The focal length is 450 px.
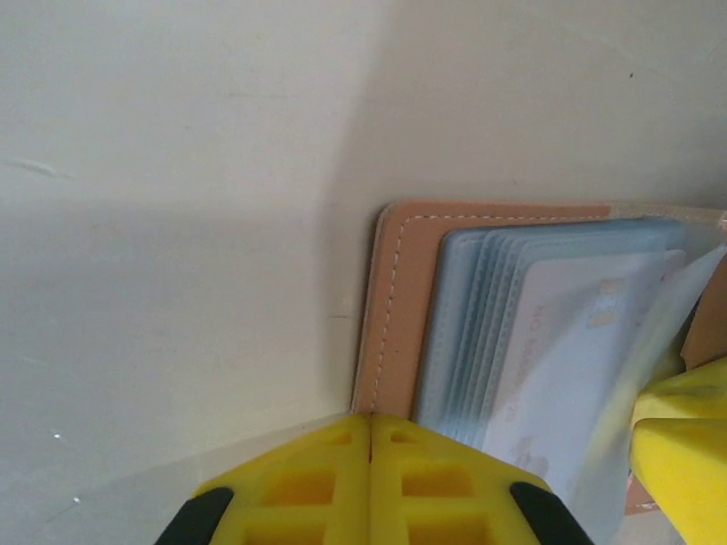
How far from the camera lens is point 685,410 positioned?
0.118 meters

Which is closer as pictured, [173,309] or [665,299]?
[173,309]

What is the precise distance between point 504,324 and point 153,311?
64mm

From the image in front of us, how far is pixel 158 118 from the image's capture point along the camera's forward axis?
5.9 centimetres

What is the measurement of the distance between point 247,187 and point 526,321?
0.061 m

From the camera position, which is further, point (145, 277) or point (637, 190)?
point (637, 190)

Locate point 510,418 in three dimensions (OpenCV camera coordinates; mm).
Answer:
(33, 33, 101)

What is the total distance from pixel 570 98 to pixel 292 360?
76mm

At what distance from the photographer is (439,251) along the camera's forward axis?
83 millimetres

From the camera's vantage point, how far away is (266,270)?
7.4 cm

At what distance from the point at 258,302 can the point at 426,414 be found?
4.3 centimetres

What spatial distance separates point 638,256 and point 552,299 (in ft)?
0.090

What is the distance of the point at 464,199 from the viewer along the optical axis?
0.285 feet

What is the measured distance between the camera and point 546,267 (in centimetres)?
8.8

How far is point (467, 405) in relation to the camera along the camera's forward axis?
0.094 meters

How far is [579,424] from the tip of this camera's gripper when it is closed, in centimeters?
6.1

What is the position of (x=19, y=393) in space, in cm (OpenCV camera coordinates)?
(-4.9, 1.7, 6.3)

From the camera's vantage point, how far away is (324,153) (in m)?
0.071

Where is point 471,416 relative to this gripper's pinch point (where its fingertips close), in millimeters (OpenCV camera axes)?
(22, -4, 2)

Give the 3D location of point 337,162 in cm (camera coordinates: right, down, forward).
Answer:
(-0.4, -1.8, 7.3)

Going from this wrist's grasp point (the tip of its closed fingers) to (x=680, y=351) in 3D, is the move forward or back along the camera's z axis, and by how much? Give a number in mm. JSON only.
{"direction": "forward", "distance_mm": 43}

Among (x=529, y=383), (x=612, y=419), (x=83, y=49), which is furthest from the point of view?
(x=612, y=419)

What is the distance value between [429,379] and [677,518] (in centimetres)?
7.2

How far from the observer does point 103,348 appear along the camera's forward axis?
0.217 feet

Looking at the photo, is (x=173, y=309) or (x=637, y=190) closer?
(x=173, y=309)

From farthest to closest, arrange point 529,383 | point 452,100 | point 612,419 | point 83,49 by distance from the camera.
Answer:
point 612,419
point 529,383
point 452,100
point 83,49

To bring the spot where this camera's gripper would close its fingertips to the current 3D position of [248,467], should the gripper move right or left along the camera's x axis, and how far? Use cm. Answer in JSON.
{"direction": "left", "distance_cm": 2.0}
